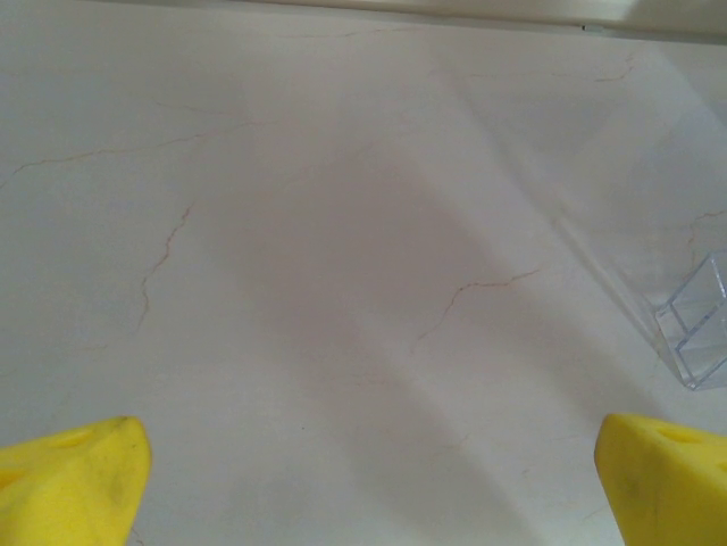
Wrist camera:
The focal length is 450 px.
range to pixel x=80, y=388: 268 mm
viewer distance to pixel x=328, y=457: 271 mm
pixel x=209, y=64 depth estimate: 388 mm
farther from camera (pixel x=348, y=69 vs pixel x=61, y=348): pixel x=348, y=69
